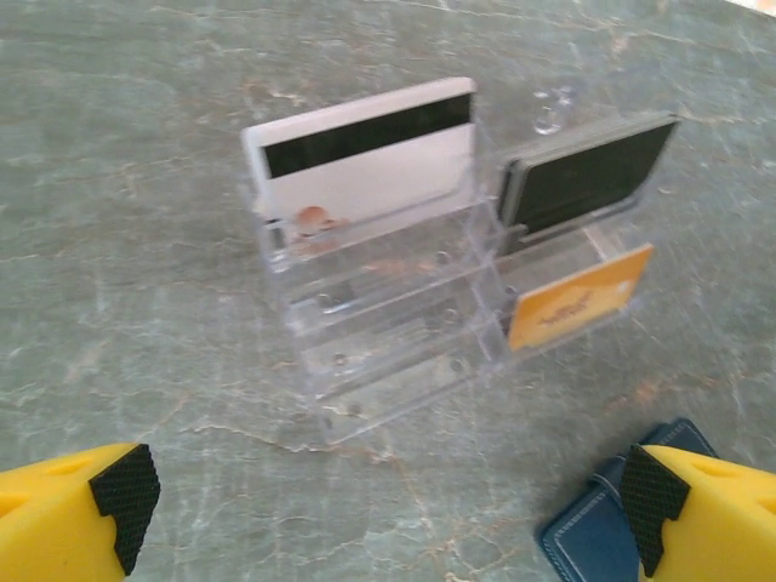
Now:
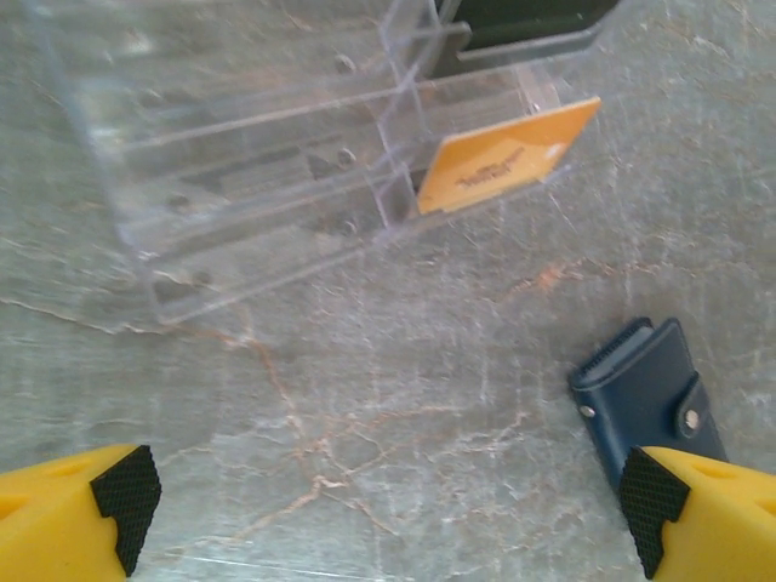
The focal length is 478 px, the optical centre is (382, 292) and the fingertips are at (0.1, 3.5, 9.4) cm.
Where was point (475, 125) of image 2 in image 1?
[547, 280]
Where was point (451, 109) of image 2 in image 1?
[534, 265]
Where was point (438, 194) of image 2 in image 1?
[526, 333]
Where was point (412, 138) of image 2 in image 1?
[496, 298]
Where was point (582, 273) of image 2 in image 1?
[680, 386]
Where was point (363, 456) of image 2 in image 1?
[486, 557]
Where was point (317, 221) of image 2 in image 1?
[434, 362]
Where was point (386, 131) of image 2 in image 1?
[479, 293]
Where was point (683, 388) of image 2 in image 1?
out of view
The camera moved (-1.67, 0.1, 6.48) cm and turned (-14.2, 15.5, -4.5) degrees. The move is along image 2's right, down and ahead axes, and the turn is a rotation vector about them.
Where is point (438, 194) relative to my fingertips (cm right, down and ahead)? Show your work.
In image 1: (526, 333)
Lens distortion: small
With the camera's turn undone = (526, 333) rotated by (14.2, -15.5, 4.5) degrees = (394, 220)
Shift in x = 394 − 438 = -44 px
Pixels from centre = 394 − 382 = 12 px
Depth = (focal length × move right − pixels from centre × move ahead) ÷ shift = (478 × (-1.67) − 12 × 6.48) ÷ (-44) = (-798.26 − 77.76) ÷ (-44) = -876.02 ÷ (-44) = 19.9 cm
Right of the camera = (x − centre x) × depth ÷ focal length = (438 − 382) × 19.9 ÷ 478 = 2.3 cm
Down from the camera = (y − centre y) × depth ÷ focal length = (194 − 292) × 19.9 ÷ 478 = -4.1 cm
From the fingertips = (right, down, depth) − fingertips = (2.3, -4.1, 19.9) − (0.1, 3.5, 9.4) = (2.2, -7.6, 10.5) cm
Would the fingertips close on that exact spot? no
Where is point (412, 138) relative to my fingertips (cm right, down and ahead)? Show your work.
In image 1: (496, 298)
Lens distortion: small
With the camera's turn undone = (496, 298) rotated by (14.2, -15.5, 4.5) degrees = (369, 182)
Shift in y = 182 − 138 = 44 px
Pixels from centre = 182 − 292 = -110 px
Depth = (focal length × move down − pixels from centre × move ahead) ÷ shift = (478 × 0.1 − (-110) × 6.48) ÷ 44 = (47.8 − (-712.8)) ÷ 44 = 760.6 ÷ 44 = 17.3 cm
Right of the camera = (x − centre x) × depth ÷ focal length = (412 − 382) × 17.3 ÷ 478 = 1.1 cm
Down from the camera = (y − centre y) × depth ÷ focal length = (138 − 292) × 17.3 ÷ 478 = -5.6 cm
From the fingertips = (right, down, depth) − fingertips = (1.1, -5.6, 17.3) − (0.1, 3.5, 9.4) = (1.0, -9.1, 7.9) cm
Would the fingertips close on that exact spot? no
